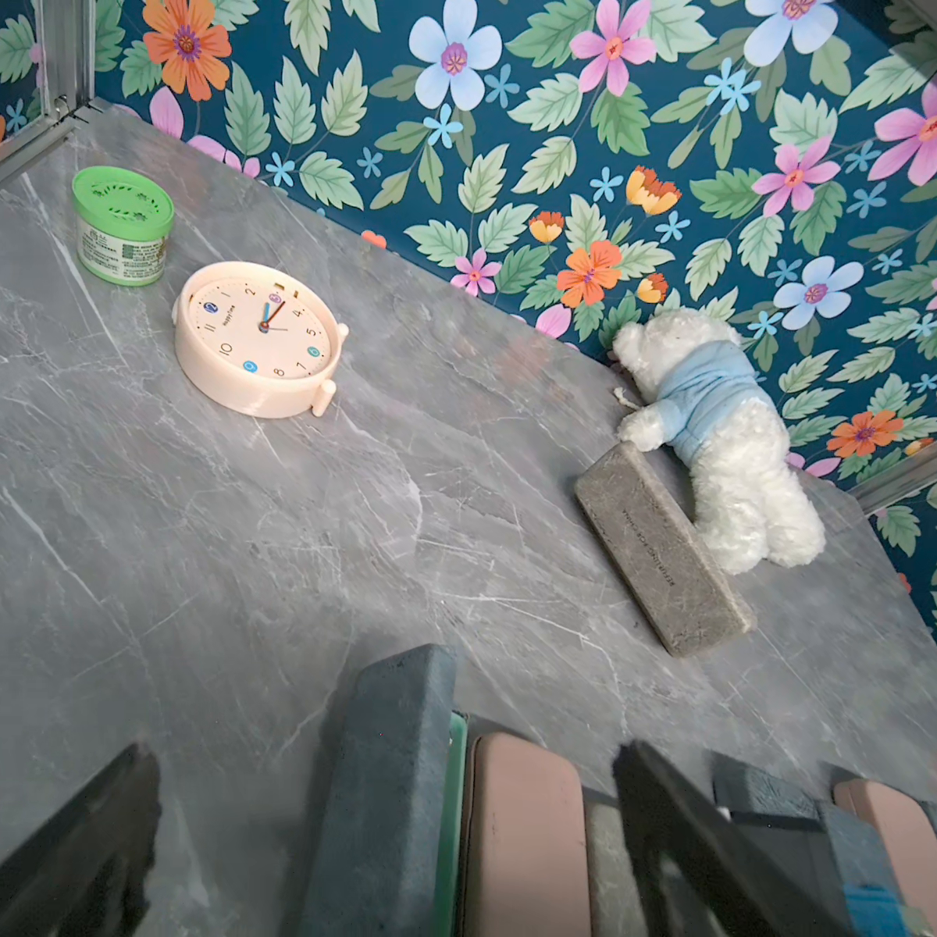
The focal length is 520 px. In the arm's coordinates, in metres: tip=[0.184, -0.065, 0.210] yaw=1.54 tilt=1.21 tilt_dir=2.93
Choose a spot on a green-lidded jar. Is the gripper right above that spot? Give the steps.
Green-lidded jar: pixel (122, 203)
Where the gripper would land: (206, 871)
Gap right in the image ≈ -0.153 m
Gap up in the image ≈ 0.367 m
Image right, in the arm's axes = (cos(yaw), sin(yaw)) = (cos(1.54), sin(1.54)) = (0.031, 1.000)
Image up, in the arm's axes = (-sin(yaw), cos(yaw)) = (-1.000, 0.031)
Move = gap right × image right + gap up × image up = -0.153 × (0.031, 1.000) + 0.367 × (-1.000, 0.031) = (-0.372, -0.142) m
New position = tip + move = (0.184, -0.065) + (-0.372, -0.142) = (-0.188, -0.207) m
Length of the move = √((-0.372)² + (-0.142)²) = 0.398 m
Lined up (within 0.02 m)? 0.398 ≥ 0.02, so no
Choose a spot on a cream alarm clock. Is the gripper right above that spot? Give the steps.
Cream alarm clock: pixel (258, 336)
Where the gripper would land: (206, 871)
Gap right in the image ≈ -0.039 m, after correcting for the viewing angle (in raw pixels, the point is right of the landing spot)
Gap up in the image ≈ 0.308 m
Image right, in the arm's axes = (cos(yaw), sin(yaw)) = (cos(1.54), sin(1.54)) = (0.031, 1.000)
Image up, in the arm's axes = (-sin(yaw), cos(yaw)) = (-1.000, 0.031)
Move = gap right × image right + gap up × image up = -0.039 × (0.031, 1.000) + 0.308 × (-1.000, 0.031) = (-0.309, -0.029) m
New position = tip + move = (0.184, -0.065) + (-0.309, -0.029) = (-0.125, -0.094) m
Length of the move = √((-0.309)² + (-0.029)²) = 0.310 m
Lined up (within 0.02 m)? 0.310 ≥ 0.02, so no
